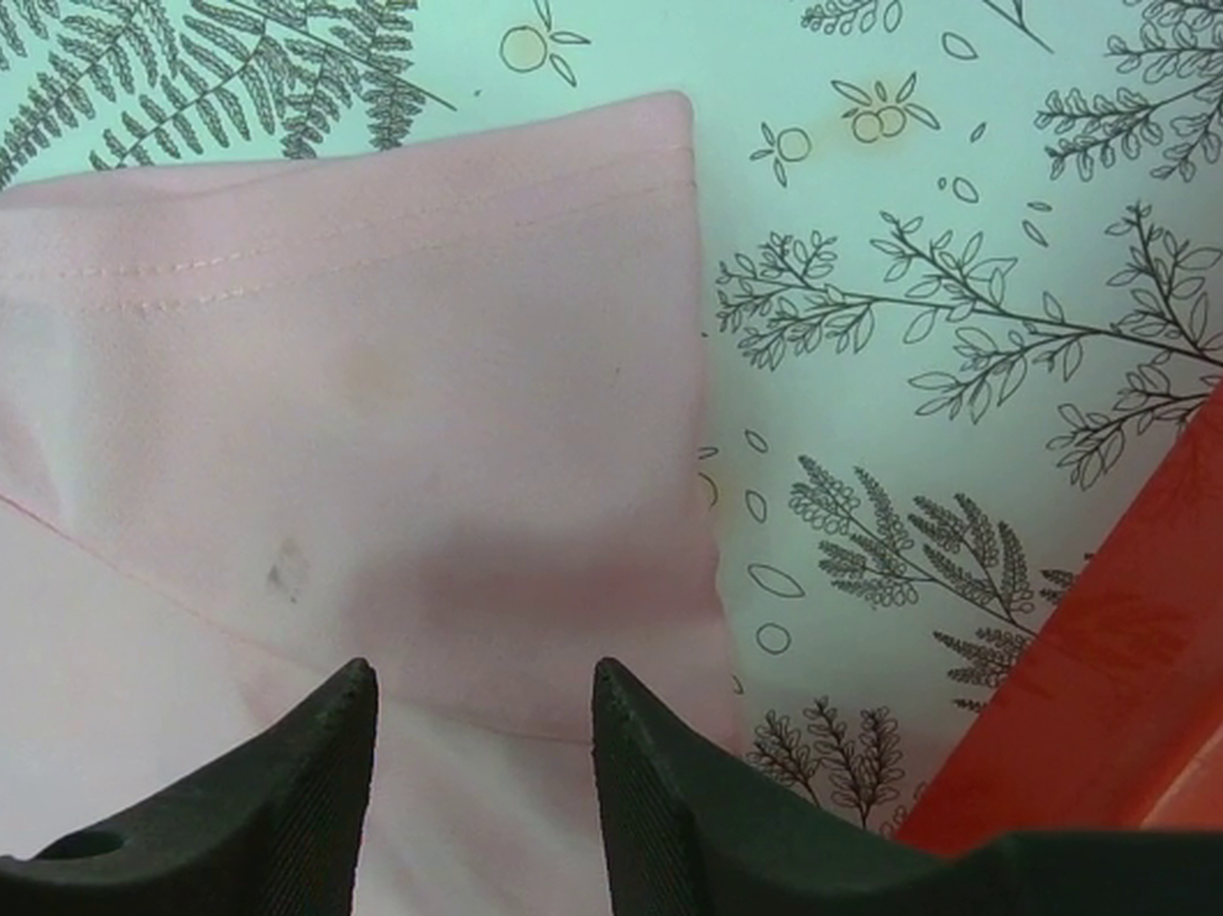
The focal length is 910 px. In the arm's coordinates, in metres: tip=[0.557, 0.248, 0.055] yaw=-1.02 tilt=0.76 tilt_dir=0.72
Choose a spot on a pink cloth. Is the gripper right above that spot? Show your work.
Pink cloth: at (266, 425)
Spot straight below the gripper: (511, 637)
Offset right in the image ≈ -0.050 m
Offset up in the image ≈ 0.043 m
Image right, in the arm's axes = (cos(yaw), sin(yaw)) = (cos(-1.02), sin(-1.02)) = (0.523, -0.852)
Image up, in the arm's axes = (-sin(yaw), cos(yaw)) = (0.852, 0.523)
Move = offset right × image right + offset up × image up = -0.050 × (0.523, -0.852) + 0.043 × (0.852, 0.523) = (0.010, 0.065) m
Goal = tip + move = (0.557, 0.248) + (0.010, 0.065) = (0.567, 0.313) m
Length of the move = √(0.010² + 0.065²) = 0.066 m
Lined up (within 0.02 m)? 0.066 ≥ 0.02, so no
